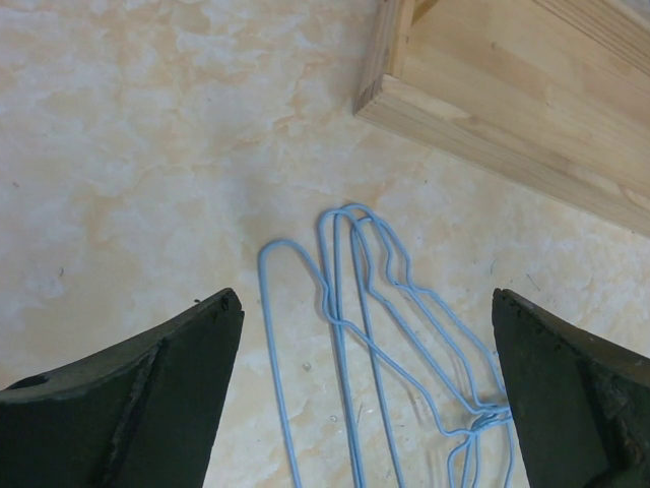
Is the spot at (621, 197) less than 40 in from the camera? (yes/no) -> Yes
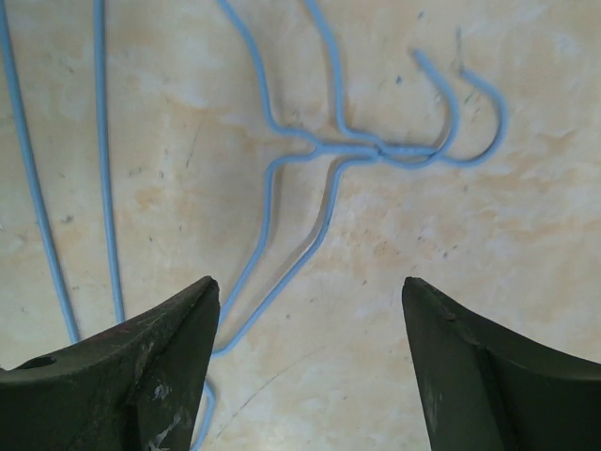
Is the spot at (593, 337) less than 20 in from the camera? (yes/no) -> Yes
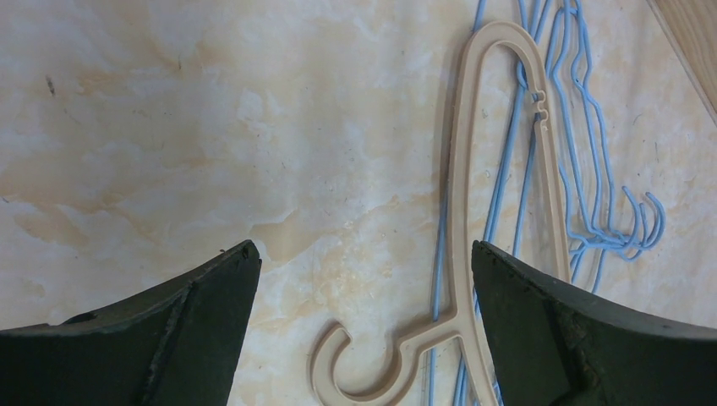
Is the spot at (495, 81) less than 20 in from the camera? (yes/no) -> Yes
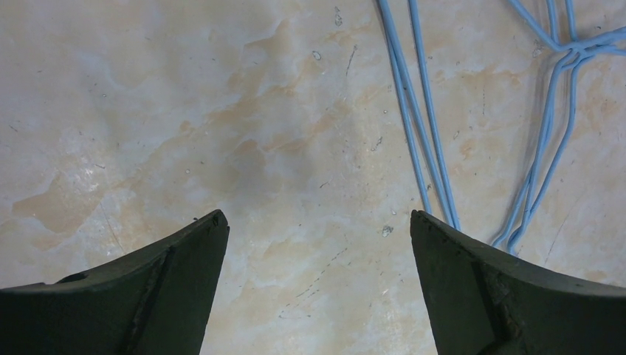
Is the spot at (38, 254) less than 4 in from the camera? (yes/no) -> No
